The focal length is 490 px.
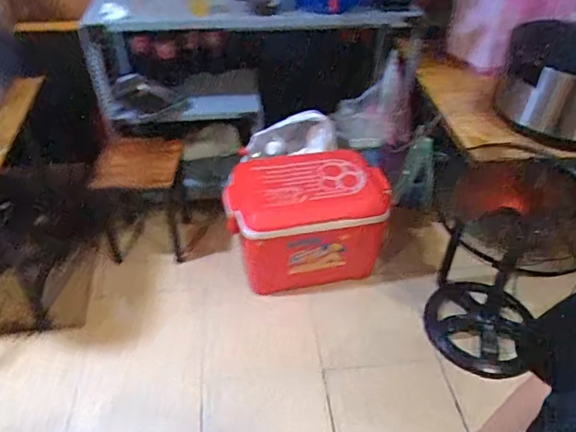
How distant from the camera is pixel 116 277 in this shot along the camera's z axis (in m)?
1.834

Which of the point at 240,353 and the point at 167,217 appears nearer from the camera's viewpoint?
the point at 240,353

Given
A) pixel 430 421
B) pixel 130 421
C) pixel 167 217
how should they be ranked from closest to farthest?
1. pixel 130 421
2. pixel 430 421
3. pixel 167 217

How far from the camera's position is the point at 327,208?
1718 millimetres

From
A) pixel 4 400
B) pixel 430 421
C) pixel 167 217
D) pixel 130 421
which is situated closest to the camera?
pixel 4 400

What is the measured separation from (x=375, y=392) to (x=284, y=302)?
48.2 centimetres

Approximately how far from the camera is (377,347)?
6.176ft

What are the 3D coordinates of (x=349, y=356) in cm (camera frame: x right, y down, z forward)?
(23.4, 54.0, 186.5)

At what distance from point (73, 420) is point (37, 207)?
0.738m

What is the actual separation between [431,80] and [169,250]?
1.318 metres

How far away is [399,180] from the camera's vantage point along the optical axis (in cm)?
212.4

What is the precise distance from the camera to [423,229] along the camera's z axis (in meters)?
2.087

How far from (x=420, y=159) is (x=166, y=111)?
1085 mm

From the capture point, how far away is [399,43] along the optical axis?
6.966 feet

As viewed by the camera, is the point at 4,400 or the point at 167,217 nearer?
the point at 4,400

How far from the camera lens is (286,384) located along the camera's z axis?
72.80 inches

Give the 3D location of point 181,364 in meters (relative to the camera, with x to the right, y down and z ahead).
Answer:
(-0.393, 0.549, 1.803)

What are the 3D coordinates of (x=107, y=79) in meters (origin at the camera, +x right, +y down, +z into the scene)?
(-0.664, -0.502, 1.791)

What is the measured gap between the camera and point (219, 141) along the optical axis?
218.2cm

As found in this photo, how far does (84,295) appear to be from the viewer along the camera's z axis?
5.828 feet

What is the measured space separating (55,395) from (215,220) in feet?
3.084

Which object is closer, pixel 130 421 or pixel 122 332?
pixel 130 421

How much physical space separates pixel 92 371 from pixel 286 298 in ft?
2.384
